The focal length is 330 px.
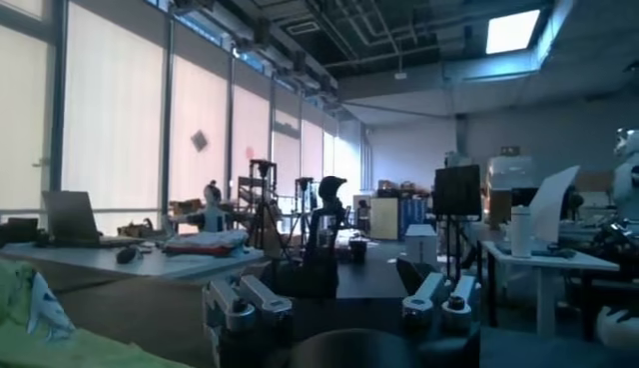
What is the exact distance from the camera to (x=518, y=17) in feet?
16.048

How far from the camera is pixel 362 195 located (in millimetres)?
7547

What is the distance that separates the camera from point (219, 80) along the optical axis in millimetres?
5303

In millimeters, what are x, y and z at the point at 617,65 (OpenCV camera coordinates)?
(4970, -2076, 5466)

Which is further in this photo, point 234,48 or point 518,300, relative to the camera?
point 234,48

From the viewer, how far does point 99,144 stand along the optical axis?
3687 mm

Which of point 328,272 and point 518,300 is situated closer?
point 328,272

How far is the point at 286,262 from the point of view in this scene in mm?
2199

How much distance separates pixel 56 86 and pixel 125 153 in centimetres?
95.3

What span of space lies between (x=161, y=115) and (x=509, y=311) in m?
4.641

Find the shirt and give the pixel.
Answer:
(40, 326)

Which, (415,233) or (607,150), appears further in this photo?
(607,150)

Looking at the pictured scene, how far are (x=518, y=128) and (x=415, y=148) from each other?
7.300ft

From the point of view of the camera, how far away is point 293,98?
716.8 centimetres

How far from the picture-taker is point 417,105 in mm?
7383

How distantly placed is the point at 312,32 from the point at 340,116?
2551 mm

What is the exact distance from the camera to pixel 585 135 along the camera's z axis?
6.740m

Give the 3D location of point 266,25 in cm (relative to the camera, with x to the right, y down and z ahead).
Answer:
(-83.9, -250.1, 499.5)
